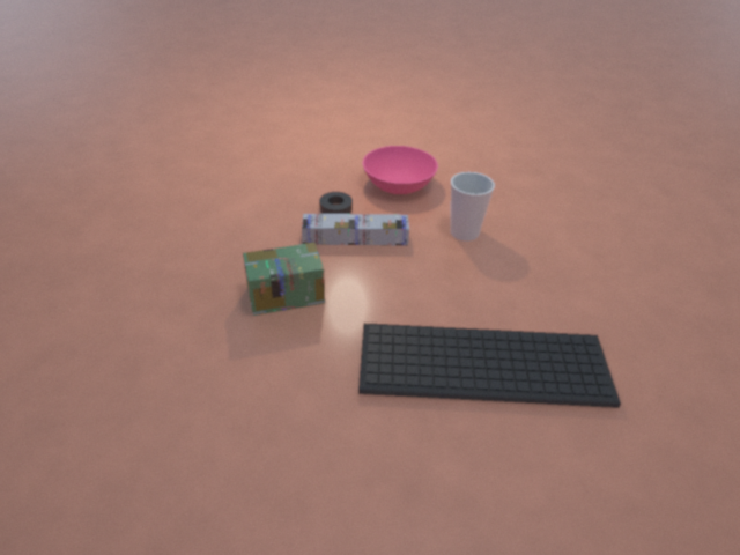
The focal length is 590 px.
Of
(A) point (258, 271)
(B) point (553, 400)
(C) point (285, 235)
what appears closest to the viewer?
(B) point (553, 400)

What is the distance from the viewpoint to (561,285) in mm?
1011

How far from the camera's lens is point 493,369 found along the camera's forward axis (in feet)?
2.768

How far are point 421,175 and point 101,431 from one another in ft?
2.568

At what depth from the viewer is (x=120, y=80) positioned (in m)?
1.613

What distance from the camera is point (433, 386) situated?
0.817 metres

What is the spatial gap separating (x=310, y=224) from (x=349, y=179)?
233 millimetres

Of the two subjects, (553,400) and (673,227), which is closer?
(553,400)

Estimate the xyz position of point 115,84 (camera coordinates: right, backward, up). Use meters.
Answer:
(-0.683, -1.589, 0.516)

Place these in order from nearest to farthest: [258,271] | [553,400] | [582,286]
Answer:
[553,400]
[258,271]
[582,286]

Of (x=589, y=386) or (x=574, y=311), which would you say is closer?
(x=589, y=386)

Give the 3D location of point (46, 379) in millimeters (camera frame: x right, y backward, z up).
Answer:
(-450, -825, -142)

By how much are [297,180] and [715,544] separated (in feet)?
3.069

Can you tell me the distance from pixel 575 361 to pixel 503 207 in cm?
42.3

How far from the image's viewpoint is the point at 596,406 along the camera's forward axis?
812mm

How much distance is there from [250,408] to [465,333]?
1.089 ft

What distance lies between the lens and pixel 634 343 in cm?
90.9

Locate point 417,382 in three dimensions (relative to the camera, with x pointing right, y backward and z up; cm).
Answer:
(6.6, -81.9, -14.4)

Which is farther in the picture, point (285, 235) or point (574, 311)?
point (285, 235)

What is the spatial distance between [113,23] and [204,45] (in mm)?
381

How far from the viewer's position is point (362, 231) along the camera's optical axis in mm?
1060

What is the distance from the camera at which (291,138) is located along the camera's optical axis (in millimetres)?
1387

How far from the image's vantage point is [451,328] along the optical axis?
90.3 centimetres
